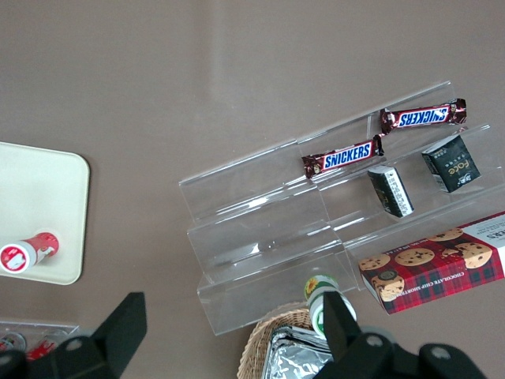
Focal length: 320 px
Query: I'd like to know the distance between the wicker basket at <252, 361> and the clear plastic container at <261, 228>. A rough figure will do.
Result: 24 cm
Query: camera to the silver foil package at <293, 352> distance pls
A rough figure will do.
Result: 53 cm
